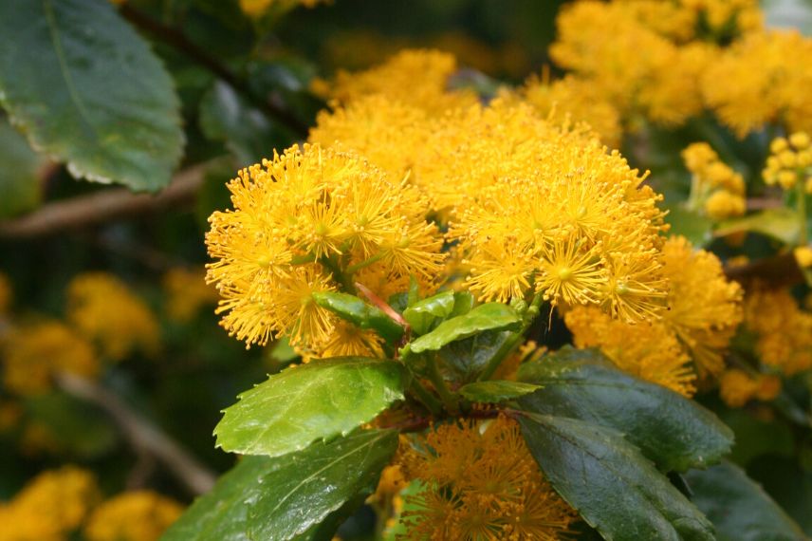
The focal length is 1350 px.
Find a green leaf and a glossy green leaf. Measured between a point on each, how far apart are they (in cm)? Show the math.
Green leaf: at (290, 490), depth ≈ 22.2 cm
Glossy green leaf: at (626, 408), depth ≈ 23.9 cm
Offset across the image ≈ 5.9 cm
Depth offset = 23.9 - 22.2 = 1.7 cm
Total distance = √(offset across the image² + depth offset²) = √(5.9² + 1.7²) = 6.1 cm
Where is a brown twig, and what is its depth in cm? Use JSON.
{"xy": [212, 66], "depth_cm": 35.2}
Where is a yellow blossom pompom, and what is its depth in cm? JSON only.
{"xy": [312, 242], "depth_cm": 21.7}
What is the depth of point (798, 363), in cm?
29.0
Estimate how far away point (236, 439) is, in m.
0.203
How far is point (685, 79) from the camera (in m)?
0.353
